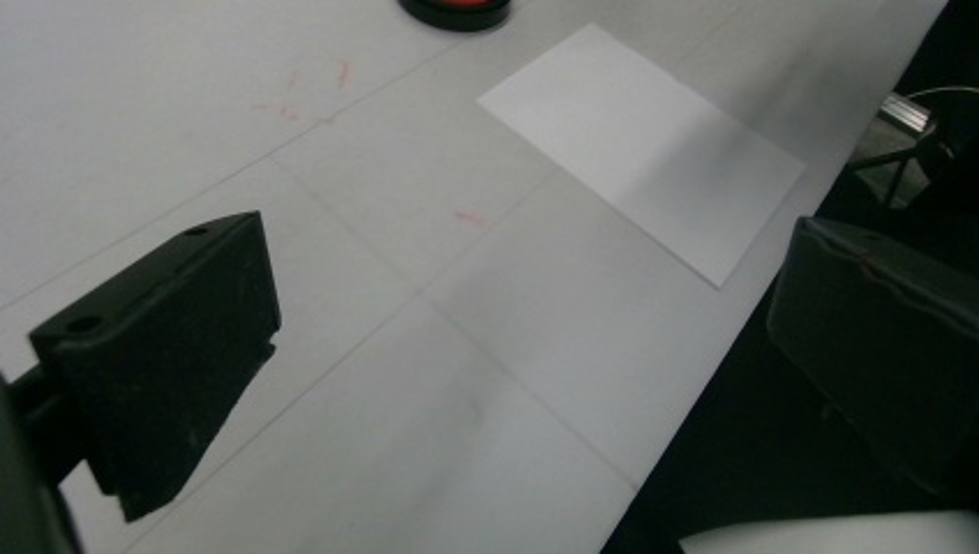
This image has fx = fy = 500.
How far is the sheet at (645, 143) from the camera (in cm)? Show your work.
Actual span ≈ 14.6 cm
Edges: (531, 62), (762, 227)
Span in the image = sqrt((762 - 531)^2 + (227 - 62)^2) = 284 px
Depth = focal length * actual span / span in the image = 500 * 14.6 / 284 = 25.7 cm
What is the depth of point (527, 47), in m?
0.277
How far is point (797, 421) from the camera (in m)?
0.211
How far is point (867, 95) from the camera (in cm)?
31.0
